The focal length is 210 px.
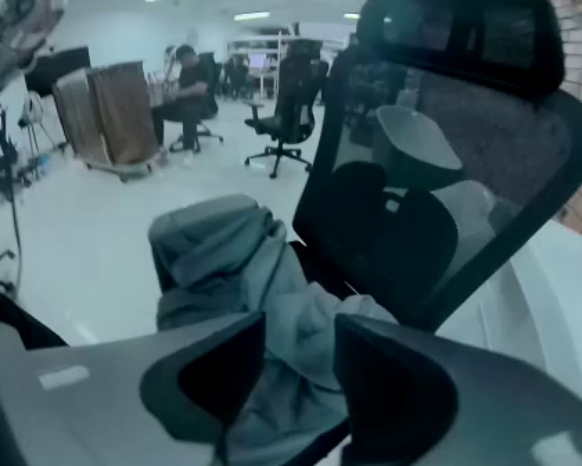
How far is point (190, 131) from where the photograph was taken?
2490 millimetres

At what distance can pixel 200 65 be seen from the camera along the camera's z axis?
2126mm

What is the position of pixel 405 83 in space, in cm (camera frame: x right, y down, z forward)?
(22.7, -29.3, 32.0)

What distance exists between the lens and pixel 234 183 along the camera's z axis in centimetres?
216.3

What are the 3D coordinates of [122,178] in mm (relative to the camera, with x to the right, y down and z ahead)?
(-2134, -644, 2194)

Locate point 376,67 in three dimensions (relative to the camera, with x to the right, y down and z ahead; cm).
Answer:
(18.1, -35.2, 34.6)

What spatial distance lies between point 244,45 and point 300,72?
332.0 cm

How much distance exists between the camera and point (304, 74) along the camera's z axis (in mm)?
1548

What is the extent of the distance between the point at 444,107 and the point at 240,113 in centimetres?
400.3

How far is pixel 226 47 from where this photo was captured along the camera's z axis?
337.6 centimetres

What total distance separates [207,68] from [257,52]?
2111 mm

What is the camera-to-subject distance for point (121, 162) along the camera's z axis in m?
2.156

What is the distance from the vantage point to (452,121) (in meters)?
0.282

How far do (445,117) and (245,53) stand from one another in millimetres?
4892

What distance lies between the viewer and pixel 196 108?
2333 millimetres

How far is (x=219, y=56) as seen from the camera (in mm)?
3428
